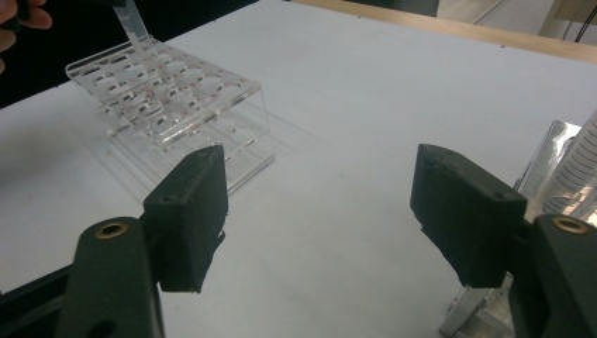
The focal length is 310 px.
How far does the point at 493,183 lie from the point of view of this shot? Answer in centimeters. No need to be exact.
7 centimeters
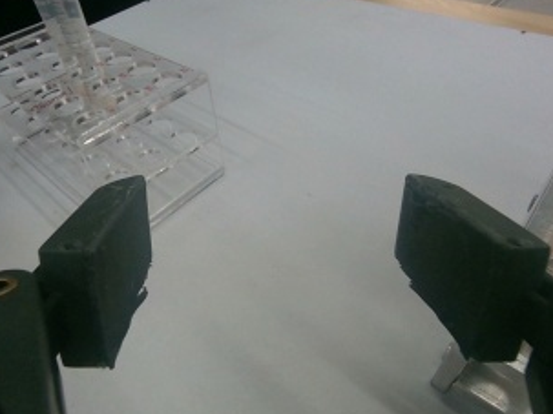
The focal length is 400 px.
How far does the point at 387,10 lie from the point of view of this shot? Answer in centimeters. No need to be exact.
43 centimeters
